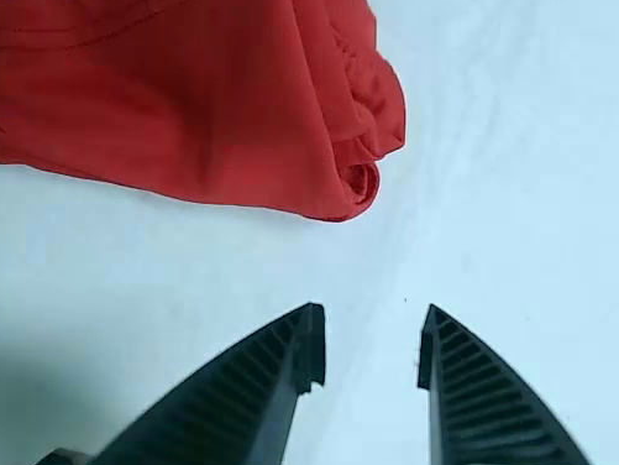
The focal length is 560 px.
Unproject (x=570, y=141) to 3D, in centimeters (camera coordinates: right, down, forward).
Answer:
(10.9, -3.8, 22.6)

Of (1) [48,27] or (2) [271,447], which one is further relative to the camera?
(1) [48,27]

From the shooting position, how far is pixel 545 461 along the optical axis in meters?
0.080

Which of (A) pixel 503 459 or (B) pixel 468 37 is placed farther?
(B) pixel 468 37

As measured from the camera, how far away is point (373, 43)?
0.697 feet

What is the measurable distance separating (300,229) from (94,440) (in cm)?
12.6

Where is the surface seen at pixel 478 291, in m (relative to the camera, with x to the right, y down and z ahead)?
(0.074, 0.026, 0.239)

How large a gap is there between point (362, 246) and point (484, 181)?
58mm

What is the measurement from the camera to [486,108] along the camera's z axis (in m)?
0.222

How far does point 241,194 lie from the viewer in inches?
8.49

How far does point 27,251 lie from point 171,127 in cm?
7.5

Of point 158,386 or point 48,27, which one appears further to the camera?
point 158,386

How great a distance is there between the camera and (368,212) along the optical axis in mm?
229

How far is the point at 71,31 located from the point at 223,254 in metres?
0.095

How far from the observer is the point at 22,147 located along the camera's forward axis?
0.210 m

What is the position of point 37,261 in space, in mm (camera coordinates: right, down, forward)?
(-105, 11, 227)

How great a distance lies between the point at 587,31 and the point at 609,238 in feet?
0.287

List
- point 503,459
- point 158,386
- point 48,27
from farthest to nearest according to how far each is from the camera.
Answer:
point 158,386 > point 48,27 > point 503,459

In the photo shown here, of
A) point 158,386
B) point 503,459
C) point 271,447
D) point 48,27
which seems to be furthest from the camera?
point 158,386

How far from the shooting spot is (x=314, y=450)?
25.0 cm

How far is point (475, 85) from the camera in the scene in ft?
0.722

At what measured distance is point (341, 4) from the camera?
0.205 m

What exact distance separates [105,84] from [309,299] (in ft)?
0.369
